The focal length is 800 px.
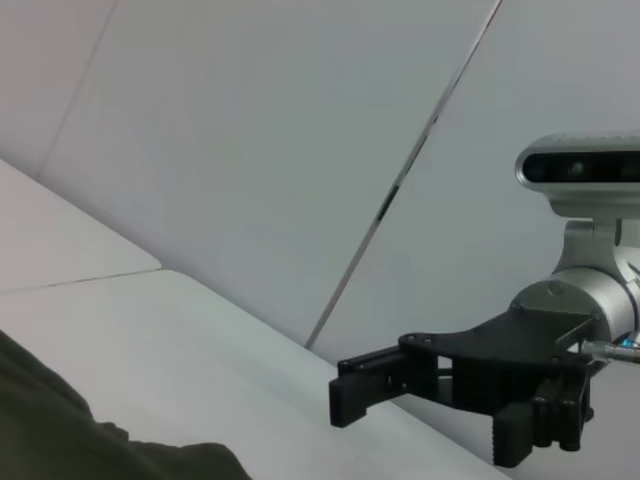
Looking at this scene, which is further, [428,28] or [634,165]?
[428,28]

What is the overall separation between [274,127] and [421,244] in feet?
0.61

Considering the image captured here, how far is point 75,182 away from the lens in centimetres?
86.0

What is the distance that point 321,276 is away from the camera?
0.80m

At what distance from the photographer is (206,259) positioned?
2.710 feet

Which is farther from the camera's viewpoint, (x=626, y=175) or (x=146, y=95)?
(x=146, y=95)

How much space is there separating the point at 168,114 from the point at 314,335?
0.27 m

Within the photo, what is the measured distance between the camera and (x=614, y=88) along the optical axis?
2.333 feet

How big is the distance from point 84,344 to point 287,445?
0.17 metres

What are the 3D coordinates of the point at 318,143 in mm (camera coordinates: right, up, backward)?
(-2, 95, -786)

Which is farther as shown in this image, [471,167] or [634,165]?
[471,167]

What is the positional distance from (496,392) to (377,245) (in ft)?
1.38

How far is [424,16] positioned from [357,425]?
1.245 feet

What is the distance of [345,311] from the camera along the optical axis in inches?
31.12

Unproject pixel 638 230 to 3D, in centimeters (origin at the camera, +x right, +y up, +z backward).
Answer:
(19.6, 0.6, -49.6)

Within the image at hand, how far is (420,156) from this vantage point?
76.1cm

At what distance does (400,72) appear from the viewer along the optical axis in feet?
2.49

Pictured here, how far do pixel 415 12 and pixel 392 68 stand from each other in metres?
0.05

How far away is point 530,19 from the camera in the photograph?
2.383 feet

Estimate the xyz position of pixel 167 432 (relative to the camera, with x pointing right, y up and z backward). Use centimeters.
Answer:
(-9.9, -12.5, -51.8)

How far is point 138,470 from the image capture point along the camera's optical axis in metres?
0.43
